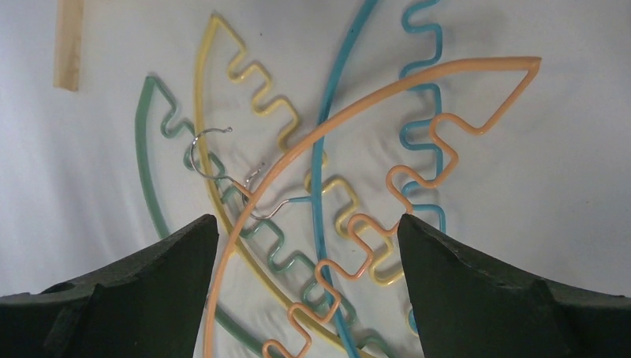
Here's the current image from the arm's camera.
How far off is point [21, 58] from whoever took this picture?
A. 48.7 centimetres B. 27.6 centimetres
A.
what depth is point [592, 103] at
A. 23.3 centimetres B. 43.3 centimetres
A.
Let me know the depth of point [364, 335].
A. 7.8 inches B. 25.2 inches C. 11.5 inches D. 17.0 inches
C.
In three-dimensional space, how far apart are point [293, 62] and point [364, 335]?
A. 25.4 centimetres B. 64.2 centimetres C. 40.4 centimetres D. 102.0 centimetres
A.
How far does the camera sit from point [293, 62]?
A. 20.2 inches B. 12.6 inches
B.
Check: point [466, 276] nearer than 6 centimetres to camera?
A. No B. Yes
A.
